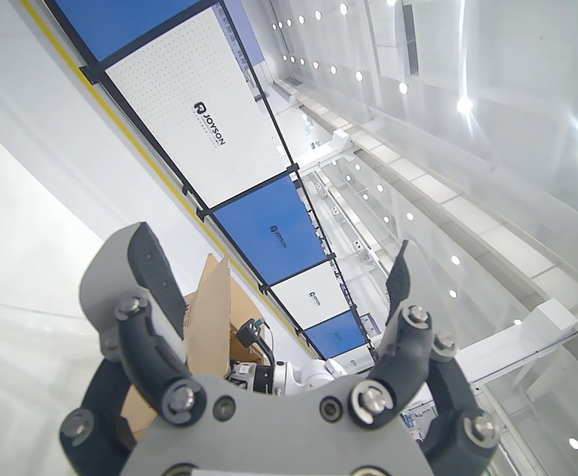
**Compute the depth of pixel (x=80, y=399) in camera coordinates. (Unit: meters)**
0.361 m

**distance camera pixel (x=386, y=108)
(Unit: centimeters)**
842.5 cm

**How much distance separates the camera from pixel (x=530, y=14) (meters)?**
4.213 m

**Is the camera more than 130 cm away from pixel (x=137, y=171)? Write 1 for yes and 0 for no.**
1

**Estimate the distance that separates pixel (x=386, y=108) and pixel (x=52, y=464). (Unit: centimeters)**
1002.3 cm

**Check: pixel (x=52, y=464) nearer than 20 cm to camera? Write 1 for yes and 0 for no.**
0

